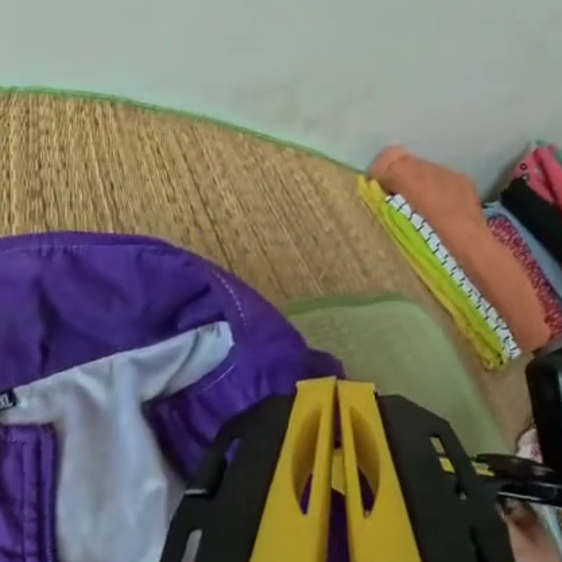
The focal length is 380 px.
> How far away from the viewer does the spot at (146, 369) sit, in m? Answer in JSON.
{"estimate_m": 0.214}
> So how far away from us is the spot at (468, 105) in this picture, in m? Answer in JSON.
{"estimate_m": 0.627}
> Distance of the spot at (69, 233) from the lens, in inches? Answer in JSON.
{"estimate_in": 8.2}
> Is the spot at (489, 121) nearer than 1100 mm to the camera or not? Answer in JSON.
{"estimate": true}
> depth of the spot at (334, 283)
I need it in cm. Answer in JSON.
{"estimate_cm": 41.4}
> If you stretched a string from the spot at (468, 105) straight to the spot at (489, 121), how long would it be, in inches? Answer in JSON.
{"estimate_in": 4.0}
